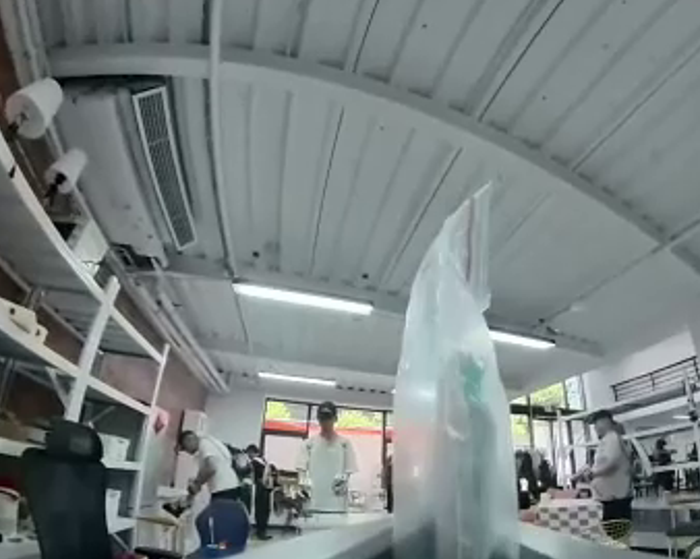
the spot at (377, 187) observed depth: 2.21 m
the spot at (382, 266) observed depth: 2.88 m
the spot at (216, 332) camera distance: 4.39 m
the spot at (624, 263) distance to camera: 2.19 m
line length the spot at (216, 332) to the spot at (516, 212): 4.01 m
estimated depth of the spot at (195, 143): 2.06 m
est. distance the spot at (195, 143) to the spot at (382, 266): 1.72 m
